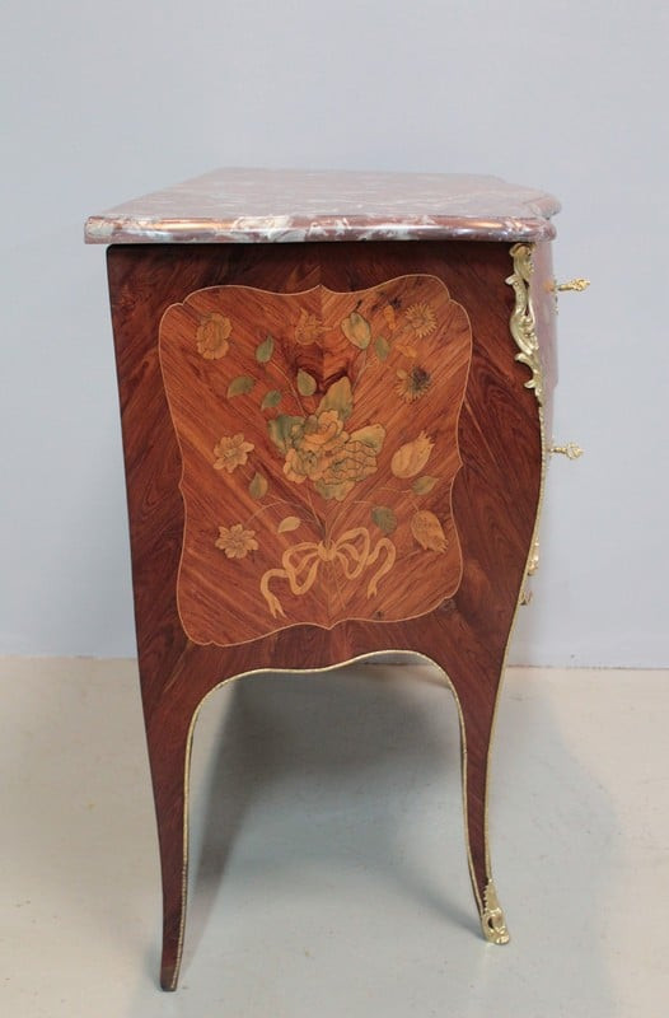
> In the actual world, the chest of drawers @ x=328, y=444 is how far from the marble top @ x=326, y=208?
~0.9 feet
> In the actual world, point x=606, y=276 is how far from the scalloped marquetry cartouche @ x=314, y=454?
~3.1 feet
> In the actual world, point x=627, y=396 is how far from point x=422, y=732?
~2.1 feet
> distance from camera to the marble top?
Estimated at 5.8 feet.
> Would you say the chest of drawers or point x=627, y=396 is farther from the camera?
My answer is point x=627, y=396.
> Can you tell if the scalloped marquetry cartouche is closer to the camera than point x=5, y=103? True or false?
True
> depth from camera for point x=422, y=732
Depth: 8.5 feet.
